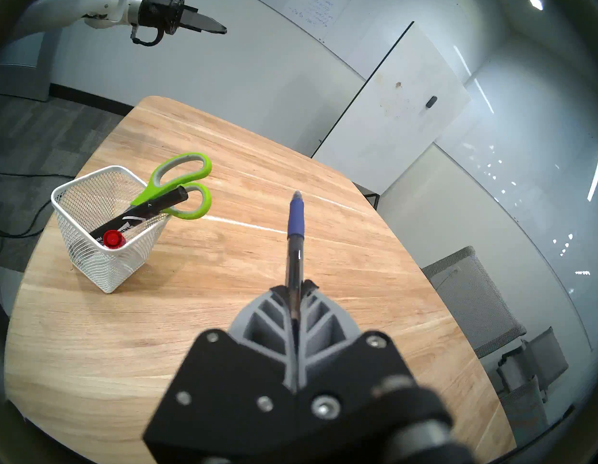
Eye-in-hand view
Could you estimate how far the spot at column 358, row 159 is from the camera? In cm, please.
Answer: 244.0 cm.
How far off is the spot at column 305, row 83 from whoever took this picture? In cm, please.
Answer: 195.6 cm.
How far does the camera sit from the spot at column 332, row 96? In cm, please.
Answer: 211.8 cm.
